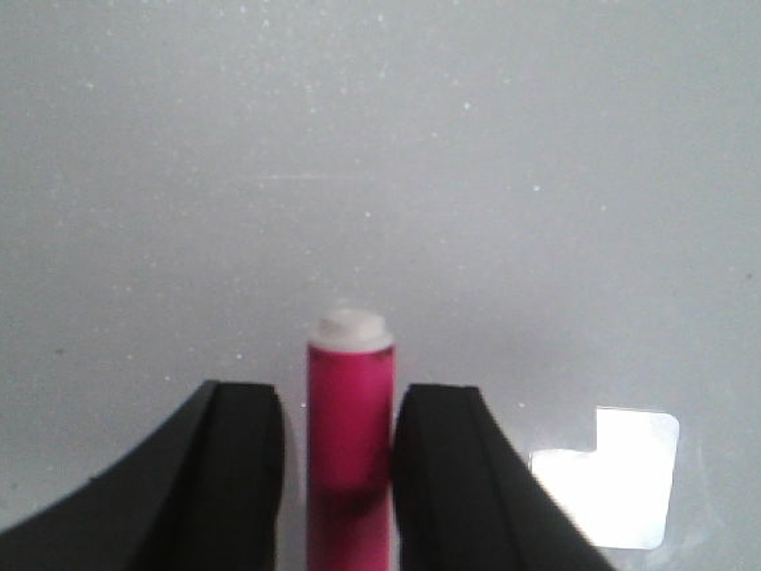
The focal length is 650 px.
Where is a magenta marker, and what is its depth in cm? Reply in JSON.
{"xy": [351, 445], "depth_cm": 11.1}
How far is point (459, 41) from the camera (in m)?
0.119
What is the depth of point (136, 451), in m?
0.087
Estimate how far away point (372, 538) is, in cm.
11.5
